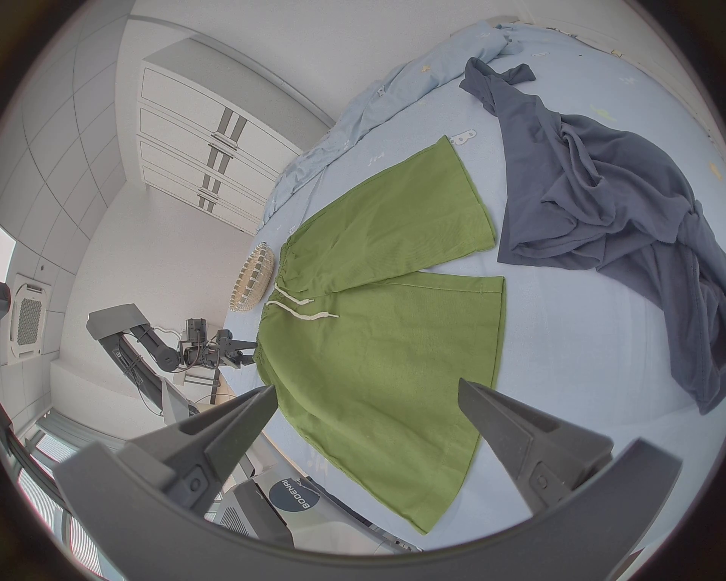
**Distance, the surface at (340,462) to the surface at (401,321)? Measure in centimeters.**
20.0 centimeters

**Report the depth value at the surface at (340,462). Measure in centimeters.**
20.2 centimeters

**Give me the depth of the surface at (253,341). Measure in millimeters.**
567 millimeters

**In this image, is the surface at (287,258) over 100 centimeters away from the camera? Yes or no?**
No

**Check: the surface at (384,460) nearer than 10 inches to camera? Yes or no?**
Yes

